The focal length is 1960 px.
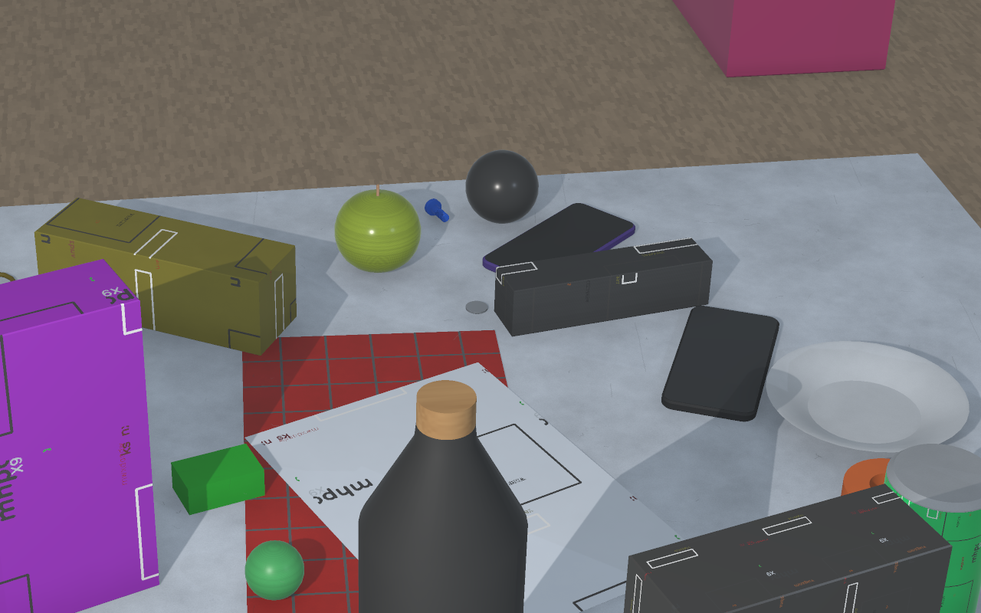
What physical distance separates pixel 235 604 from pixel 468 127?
2812mm

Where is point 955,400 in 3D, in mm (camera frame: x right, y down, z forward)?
(362, 73, 1524)

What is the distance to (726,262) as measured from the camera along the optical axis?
173.6cm

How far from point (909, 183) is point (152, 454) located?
0.81 meters

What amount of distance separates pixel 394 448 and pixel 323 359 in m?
0.14

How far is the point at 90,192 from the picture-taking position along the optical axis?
3760 mm

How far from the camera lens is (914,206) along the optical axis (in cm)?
184.0

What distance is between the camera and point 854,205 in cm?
183.7

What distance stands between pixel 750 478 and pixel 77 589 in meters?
0.50

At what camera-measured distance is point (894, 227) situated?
5.912ft

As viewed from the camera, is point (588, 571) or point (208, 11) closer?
point (588, 571)

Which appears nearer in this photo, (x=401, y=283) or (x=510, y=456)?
(x=510, y=456)

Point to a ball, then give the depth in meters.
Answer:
(502, 186), 1.741 meters

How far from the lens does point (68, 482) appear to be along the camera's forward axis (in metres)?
1.25

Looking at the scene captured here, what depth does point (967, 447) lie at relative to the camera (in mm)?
1500

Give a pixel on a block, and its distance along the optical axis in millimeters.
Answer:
[218, 479], 1392 millimeters

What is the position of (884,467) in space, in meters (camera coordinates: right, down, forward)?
(0.290, 0.119, 1.440)

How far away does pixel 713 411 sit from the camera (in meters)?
1.52

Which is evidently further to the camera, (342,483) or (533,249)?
(533,249)
